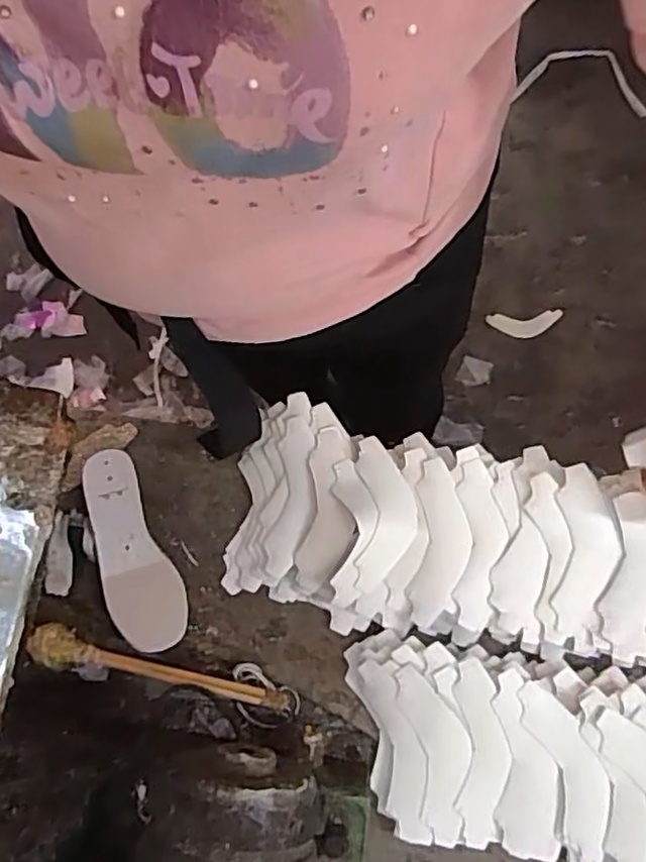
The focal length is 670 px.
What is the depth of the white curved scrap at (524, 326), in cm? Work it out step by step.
Opposite edges: (485, 321), (563, 315)
Real span parallel to the image plane ≈ 14.6 cm
Span in pixels = √((563 - 485)² + (321 - 315)²) = 78 px
Depth = focal length × real span / span in pixels = 670 × 14.6 / 78 = 125.4 cm
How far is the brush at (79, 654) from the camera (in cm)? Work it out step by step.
Opposite edges: (30, 633), (287, 711)
Real span parallel to the image plane ≈ 19.1 cm
Span in pixels = √((287 - 30)² + (711 - 633)²) = 269 px
Depth = focal length × real span / span in pixels = 670 × 19.1 / 269 = 47.6 cm
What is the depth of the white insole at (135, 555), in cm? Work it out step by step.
Opposite edges: (90, 458), (167, 650)
Real span parallel to the image plane ≈ 15.6 cm
Span in pixels = √((167 - 90)² + (650 - 458)²) = 207 px
Depth = focal length × real span / span in pixels = 670 × 15.6 / 207 = 50.5 cm
